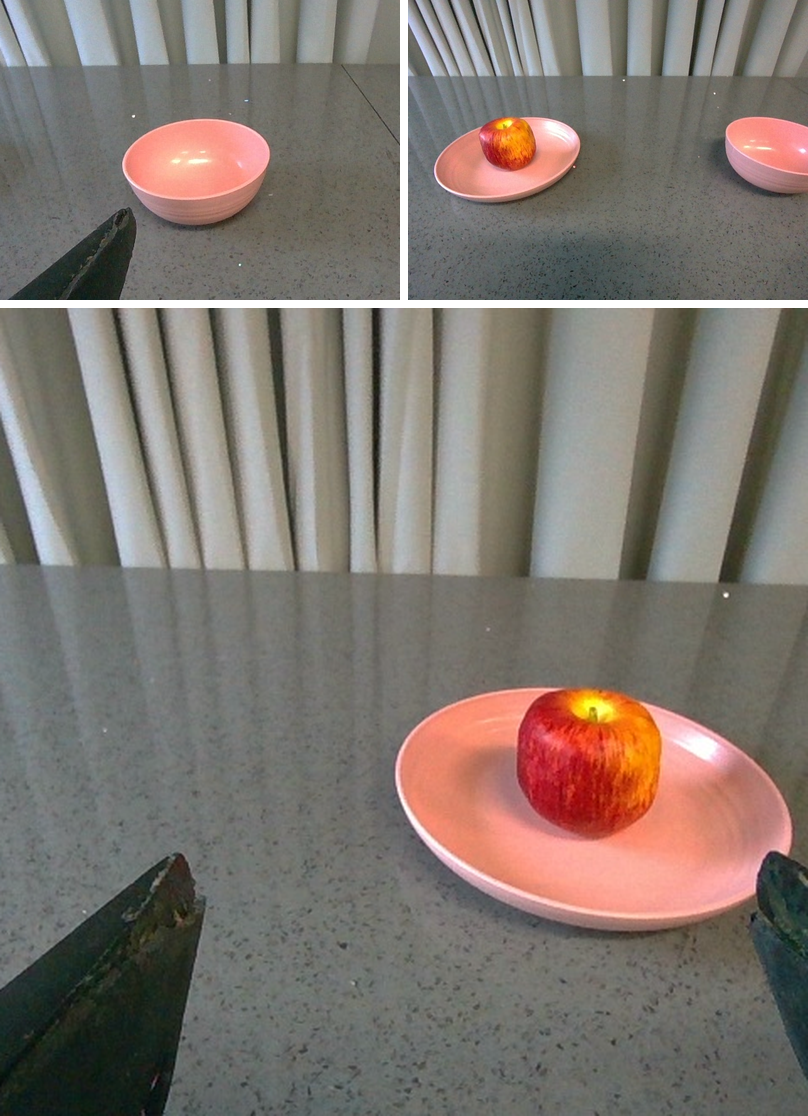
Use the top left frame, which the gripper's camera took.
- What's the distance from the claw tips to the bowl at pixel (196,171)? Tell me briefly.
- Looks like 11.1 inches.
